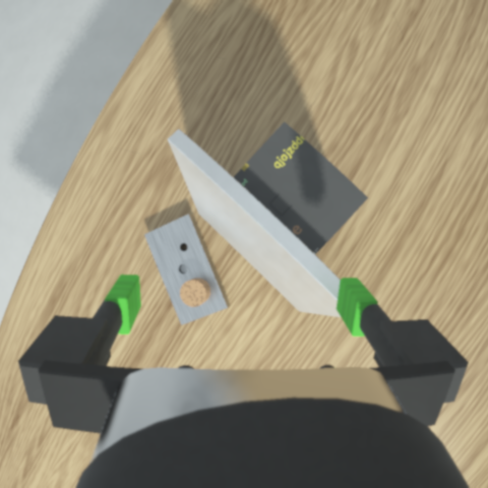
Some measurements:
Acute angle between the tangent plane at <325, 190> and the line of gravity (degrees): 90
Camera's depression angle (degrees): 81
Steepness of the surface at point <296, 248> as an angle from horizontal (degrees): 15
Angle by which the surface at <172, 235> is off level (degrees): 0
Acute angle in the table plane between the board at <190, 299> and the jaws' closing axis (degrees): 66
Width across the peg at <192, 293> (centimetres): 2.6
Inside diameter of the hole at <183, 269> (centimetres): 0.9
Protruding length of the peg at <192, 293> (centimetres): 1.7
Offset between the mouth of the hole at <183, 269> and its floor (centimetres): 0.6
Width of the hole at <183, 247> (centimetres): 0.8
